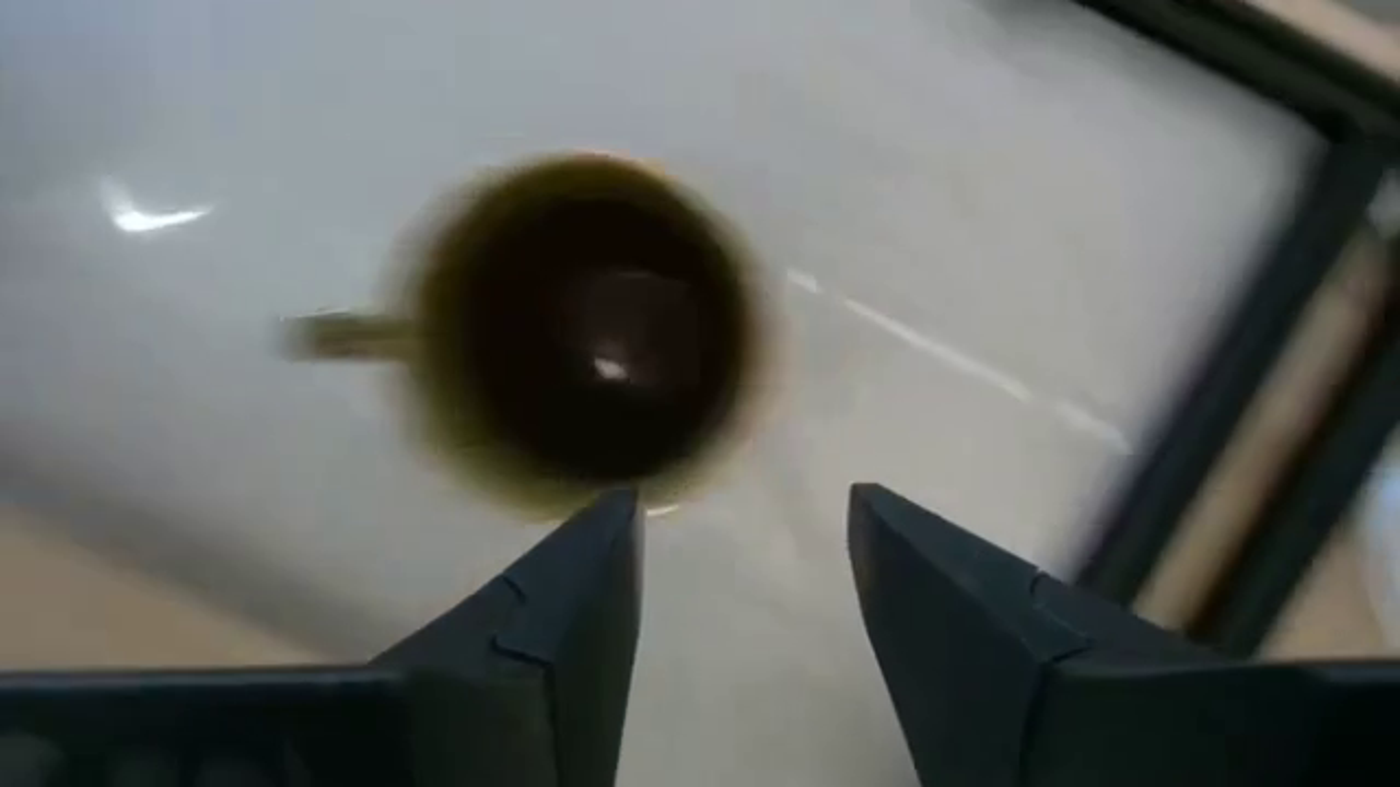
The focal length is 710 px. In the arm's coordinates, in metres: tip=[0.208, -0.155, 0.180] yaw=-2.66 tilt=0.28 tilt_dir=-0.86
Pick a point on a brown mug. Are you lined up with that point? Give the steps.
Brown mug: pixel (585, 329)
Spot straight below the gripper: (753, 400)
Error right in the image ≈ -0.068 m
Error up in the image ≈ 0.029 m
Image right, in the arm's axes = (cos(yaw), sin(yaw)) = (cos(-2.66), sin(-2.66)) = (-0.886, -0.463)
Image up, in the arm's axes = (-sin(yaw), cos(yaw)) = (0.463, -0.886)
Move = error right · image right + error up · image up = -0.068 · (-0.886, -0.463) + 0.029 · (0.463, -0.886) = (0.074, 0.006) m
Target = tip + move = (0.208, -0.155) + (0.074, 0.006) = (0.282, -0.149) m
Distance to move = √(0.074² + 0.006²) = 0.074 m
Lined up (within 0.02 m)? 0.074 ≥ 0.02, so no
